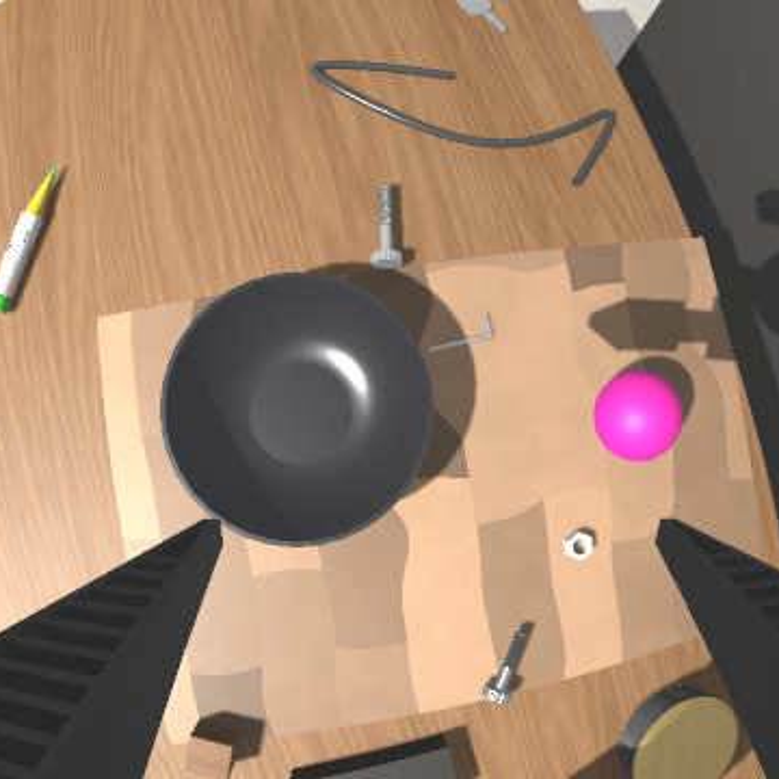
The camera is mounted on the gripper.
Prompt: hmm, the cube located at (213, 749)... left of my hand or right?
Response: left

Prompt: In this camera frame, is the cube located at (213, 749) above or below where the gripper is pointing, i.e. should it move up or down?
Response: down

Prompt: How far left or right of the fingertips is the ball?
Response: right: 0.125 m

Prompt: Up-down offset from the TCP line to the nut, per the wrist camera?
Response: down: 0.141 m

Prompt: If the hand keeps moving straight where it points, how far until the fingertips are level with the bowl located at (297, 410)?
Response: 0.230 m

